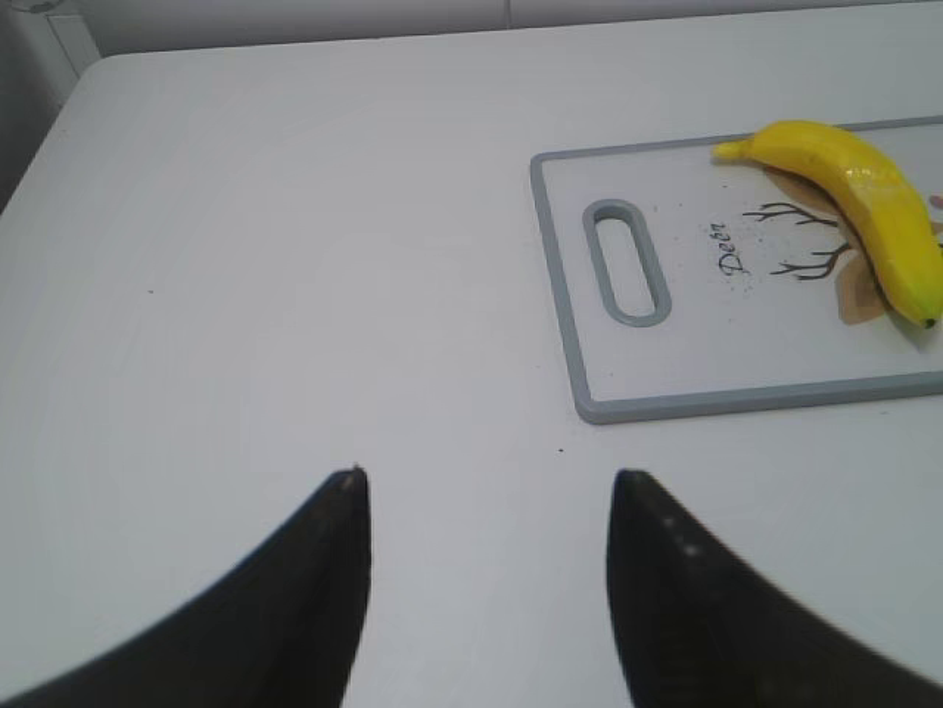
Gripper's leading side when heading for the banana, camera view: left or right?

right

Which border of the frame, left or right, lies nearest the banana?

right

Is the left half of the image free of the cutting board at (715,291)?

yes

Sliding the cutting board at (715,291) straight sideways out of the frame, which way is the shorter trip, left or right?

right

